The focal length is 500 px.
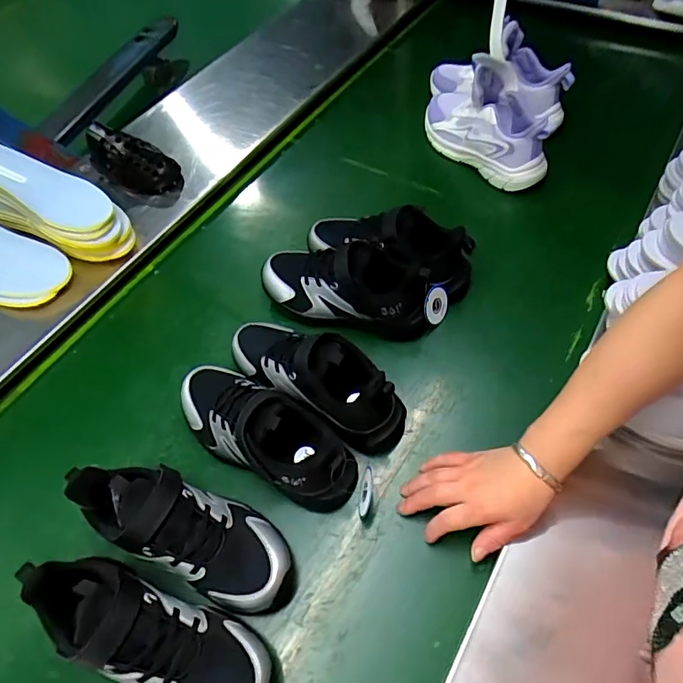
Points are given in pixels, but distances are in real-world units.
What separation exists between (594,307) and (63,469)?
64.2 centimetres

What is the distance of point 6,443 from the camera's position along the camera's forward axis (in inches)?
21.85

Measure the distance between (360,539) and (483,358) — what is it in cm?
25.6

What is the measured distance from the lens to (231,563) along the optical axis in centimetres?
43.6

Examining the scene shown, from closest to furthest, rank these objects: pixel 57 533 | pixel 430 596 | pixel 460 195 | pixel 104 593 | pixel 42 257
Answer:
1. pixel 104 593
2. pixel 430 596
3. pixel 57 533
4. pixel 42 257
5. pixel 460 195

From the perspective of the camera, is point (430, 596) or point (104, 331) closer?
point (430, 596)

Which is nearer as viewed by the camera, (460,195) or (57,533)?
(57,533)

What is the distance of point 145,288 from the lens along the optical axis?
696mm

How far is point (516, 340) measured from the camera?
608 mm

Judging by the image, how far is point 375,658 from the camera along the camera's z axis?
42.9cm

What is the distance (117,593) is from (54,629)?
0.158ft

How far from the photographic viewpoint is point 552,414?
426 millimetres

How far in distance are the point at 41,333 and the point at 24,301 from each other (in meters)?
0.065

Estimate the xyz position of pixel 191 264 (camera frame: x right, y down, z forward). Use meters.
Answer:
(-0.213, -0.109, 0.705)

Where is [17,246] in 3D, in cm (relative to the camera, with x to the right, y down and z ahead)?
(-43.5, -12.8, 66.8)

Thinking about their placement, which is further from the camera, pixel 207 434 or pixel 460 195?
pixel 460 195

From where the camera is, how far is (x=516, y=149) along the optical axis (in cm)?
69.3

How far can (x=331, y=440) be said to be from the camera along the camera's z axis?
45.8 centimetres

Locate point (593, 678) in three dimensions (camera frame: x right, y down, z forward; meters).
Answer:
(0.255, 0.342, 0.503)

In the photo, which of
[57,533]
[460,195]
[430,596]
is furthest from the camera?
[460,195]

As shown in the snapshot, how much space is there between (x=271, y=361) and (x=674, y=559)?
0.378 meters

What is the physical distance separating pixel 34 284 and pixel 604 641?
0.795 metres

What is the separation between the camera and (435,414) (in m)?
0.544
